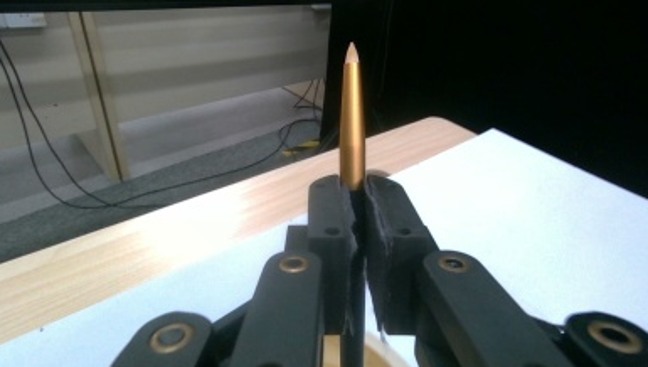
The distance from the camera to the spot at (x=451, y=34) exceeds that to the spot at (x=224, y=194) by 30.3 in.
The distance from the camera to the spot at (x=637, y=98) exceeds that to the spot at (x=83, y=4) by 4.7 in.
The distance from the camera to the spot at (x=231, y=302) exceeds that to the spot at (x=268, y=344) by 8.4 in.
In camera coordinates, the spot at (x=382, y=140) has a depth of 21.5 in.
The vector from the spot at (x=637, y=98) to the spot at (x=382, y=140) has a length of 27.8 in.
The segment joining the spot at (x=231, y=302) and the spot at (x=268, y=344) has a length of 9.1 in.
